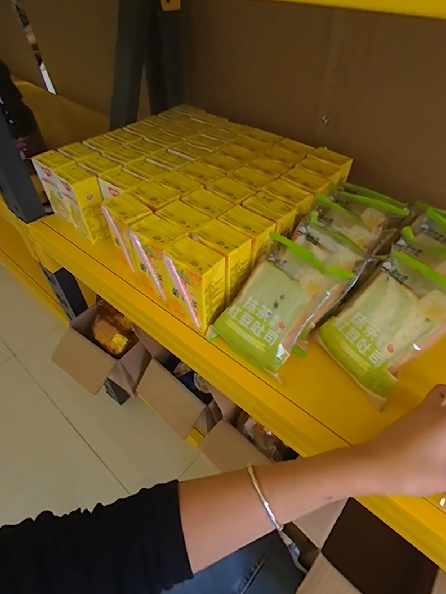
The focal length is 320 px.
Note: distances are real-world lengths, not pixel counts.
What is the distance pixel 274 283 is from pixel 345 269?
83 mm

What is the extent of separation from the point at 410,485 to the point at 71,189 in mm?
518

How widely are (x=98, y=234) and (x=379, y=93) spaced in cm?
52.0

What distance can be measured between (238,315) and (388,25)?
18.98 inches

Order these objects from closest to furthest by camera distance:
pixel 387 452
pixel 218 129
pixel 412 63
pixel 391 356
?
pixel 387 452 → pixel 391 356 → pixel 412 63 → pixel 218 129

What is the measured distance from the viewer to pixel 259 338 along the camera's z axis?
35.9cm

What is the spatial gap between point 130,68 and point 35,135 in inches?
9.30

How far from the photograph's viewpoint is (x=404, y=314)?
33.9cm

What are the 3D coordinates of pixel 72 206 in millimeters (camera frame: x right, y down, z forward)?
(-236, -142, 509)

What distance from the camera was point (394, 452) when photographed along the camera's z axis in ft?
0.893

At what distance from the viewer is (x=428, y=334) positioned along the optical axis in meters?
0.320

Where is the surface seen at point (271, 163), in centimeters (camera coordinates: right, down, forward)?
(7.7, -21.3, 51.8)

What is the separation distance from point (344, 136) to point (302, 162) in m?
0.146

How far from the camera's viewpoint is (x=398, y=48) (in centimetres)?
48.8

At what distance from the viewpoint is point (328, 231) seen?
16.84 inches

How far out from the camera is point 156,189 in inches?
17.97

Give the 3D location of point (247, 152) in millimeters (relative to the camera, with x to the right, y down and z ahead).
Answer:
(41, -244, 544)

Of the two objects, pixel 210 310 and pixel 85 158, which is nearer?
pixel 210 310

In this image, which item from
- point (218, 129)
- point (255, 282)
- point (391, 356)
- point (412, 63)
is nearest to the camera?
point (391, 356)

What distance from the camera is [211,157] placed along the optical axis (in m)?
0.529

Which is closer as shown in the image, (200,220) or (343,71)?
(200,220)

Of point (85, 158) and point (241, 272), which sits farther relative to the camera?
point (85, 158)

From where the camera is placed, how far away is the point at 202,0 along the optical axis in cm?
59.6
